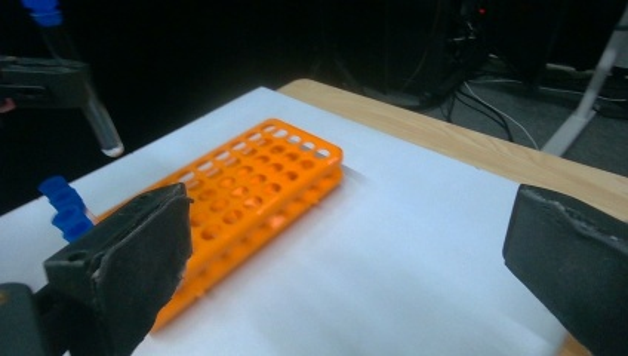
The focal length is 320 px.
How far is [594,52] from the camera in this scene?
162.6cm

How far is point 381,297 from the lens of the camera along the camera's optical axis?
25.9cm

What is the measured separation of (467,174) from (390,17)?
119.4 centimetres

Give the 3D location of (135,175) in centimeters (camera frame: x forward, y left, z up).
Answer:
(43.1, 23.9, 0.2)

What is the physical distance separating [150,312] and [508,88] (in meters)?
2.02

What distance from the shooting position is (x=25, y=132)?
799 mm

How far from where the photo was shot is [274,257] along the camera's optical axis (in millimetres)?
302

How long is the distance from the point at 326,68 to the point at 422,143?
122.6cm

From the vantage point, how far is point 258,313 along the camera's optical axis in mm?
262

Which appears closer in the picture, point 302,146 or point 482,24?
point 302,146

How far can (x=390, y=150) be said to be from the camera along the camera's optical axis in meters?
0.40

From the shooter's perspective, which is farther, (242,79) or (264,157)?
(242,79)

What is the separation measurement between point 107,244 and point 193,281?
227 mm

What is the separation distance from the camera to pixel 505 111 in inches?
61.02

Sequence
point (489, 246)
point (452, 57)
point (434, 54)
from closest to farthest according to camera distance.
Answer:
point (489, 246)
point (434, 54)
point (452, 57)

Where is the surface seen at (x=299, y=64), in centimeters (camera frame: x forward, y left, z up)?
(156.8, 6.5, 54.9)

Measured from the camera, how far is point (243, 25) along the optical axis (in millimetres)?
1257
